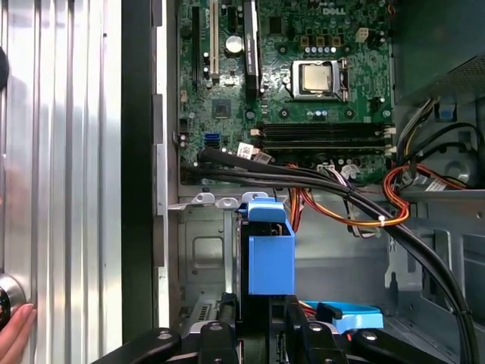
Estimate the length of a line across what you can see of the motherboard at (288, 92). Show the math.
Physical size ≈ 24.3 cm
Edge pixels: (179, 92), (391, 92)
Apparent size = 391 - 179 = 212 px
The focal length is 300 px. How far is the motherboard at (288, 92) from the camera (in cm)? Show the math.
Distance from the camera = focal length * physical size / apparent size = 300 * 24.3 / 212 = 34.4 cm
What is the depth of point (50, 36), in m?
0.36
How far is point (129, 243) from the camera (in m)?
0.18
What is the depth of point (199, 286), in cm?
34.4
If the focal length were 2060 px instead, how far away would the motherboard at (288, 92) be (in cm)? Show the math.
Distance from the camera = focal length * physical size / apparent size = 2060 * 24.3 / 212 = 236.1 cm
